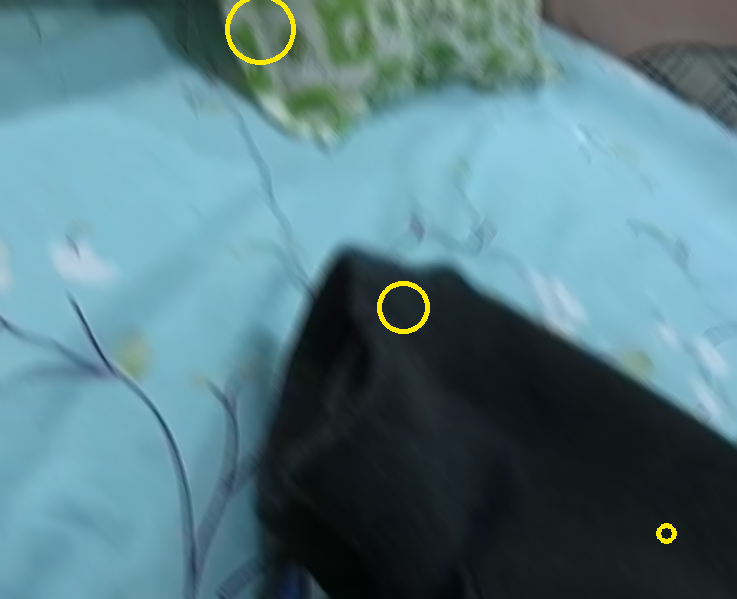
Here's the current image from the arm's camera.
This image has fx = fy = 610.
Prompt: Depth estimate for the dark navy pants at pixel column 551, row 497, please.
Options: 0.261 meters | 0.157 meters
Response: 0.157 meters

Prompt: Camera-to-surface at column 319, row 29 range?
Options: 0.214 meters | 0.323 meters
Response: 0.323 meters

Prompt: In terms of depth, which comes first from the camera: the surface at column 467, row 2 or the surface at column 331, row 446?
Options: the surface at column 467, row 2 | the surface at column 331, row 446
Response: the surface at column 331, row 446

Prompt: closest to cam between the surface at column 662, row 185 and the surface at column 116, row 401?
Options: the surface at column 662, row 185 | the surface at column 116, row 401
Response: the surface at column 116, row 401

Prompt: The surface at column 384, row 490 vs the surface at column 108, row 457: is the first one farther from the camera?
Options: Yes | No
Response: No

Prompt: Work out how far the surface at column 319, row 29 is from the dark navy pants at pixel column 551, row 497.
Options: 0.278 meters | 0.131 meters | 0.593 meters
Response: 0.278 meters

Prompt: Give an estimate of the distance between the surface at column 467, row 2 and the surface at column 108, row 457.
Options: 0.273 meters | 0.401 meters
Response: 0.401 meters

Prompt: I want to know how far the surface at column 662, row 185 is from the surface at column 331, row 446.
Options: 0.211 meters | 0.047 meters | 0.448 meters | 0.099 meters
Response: 0.448 meters

